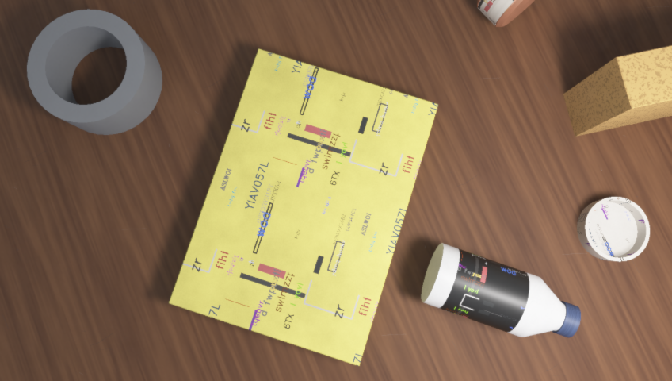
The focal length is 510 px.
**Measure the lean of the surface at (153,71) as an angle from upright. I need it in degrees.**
0

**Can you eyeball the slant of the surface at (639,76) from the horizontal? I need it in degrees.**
0

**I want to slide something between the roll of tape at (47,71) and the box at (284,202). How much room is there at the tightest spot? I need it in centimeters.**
9

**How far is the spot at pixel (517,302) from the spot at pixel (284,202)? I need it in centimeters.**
22

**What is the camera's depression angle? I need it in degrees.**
83

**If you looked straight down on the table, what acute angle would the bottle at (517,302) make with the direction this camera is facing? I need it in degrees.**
71

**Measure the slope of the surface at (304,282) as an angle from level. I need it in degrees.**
0

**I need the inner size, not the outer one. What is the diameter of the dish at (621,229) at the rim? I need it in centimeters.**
5

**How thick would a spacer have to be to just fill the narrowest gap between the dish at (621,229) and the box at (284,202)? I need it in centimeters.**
17

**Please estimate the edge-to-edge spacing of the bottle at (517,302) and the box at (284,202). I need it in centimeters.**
4

